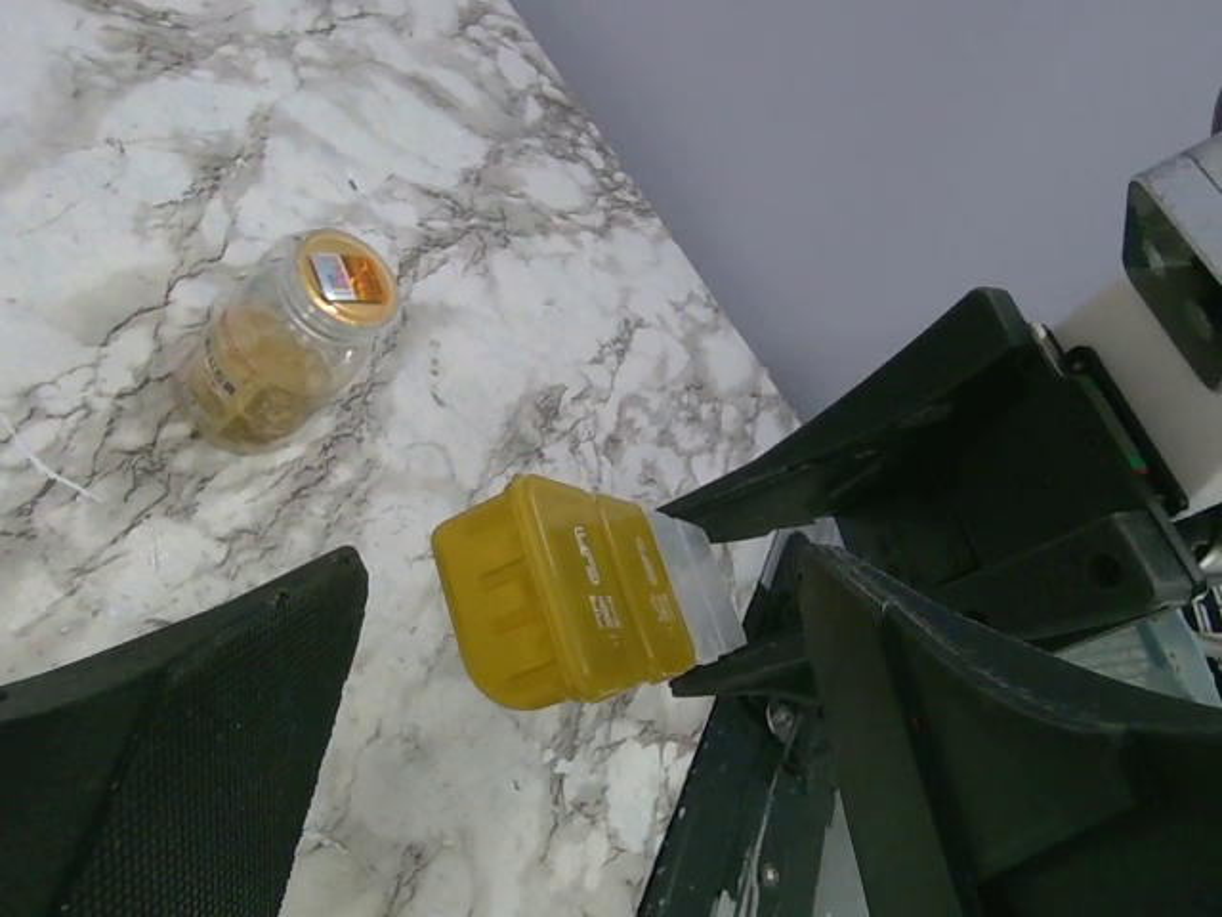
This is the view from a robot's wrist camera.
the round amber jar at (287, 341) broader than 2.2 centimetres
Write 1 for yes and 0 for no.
1
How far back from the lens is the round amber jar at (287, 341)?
~25.4 centimetres
